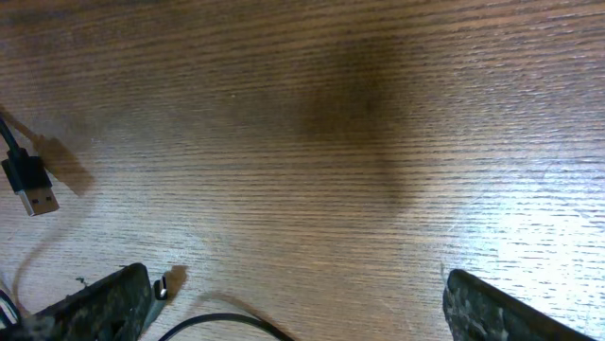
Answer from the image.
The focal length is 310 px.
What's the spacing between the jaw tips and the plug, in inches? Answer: It measures 5.9 inches.
